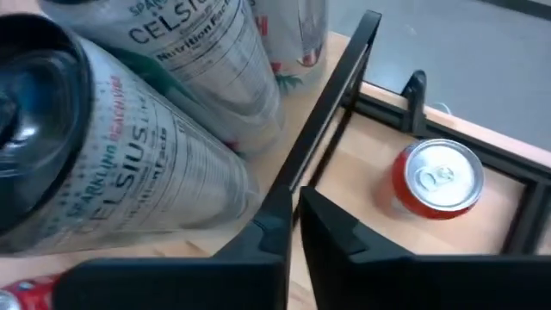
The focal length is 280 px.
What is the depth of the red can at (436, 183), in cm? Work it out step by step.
Physical size ≈ 6.0 cm
Edges: (436, 139), (436, 219)
Size in the image = 219 - 139 = 80 px
Depth = focal length · physical size / size in the image = 280 · 6.0 / 80 = 21.0 cm
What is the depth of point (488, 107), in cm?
111.9
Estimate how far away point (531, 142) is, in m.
1.052
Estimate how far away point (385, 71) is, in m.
1.240
